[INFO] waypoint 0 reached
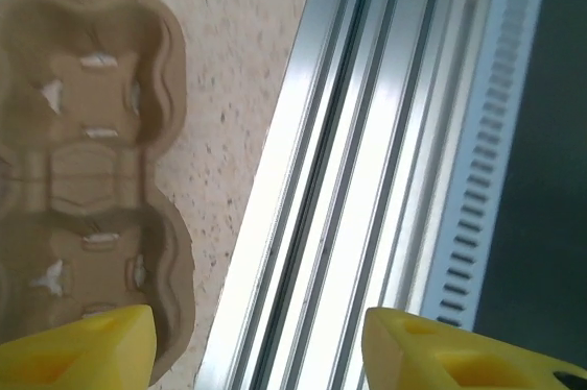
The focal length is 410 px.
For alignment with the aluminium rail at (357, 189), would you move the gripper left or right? Right for the aluminium rail at (357, 189).
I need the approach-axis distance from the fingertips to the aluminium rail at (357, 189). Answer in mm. I'd say 172 millimeters.
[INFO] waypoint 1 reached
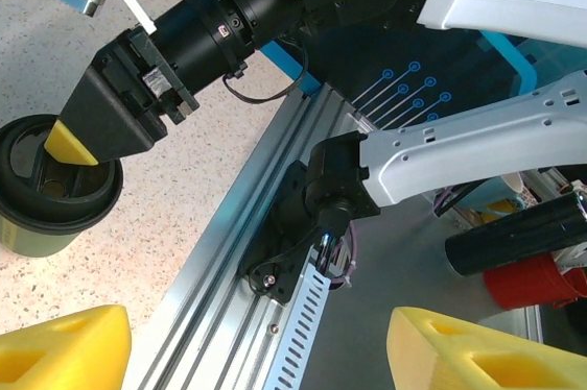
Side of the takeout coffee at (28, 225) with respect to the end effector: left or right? Left!
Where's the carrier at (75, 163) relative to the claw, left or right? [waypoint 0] Pretty sure it's left.
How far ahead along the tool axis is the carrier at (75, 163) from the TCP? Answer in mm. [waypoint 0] The carrier at (75, 163): 117 millimeters.
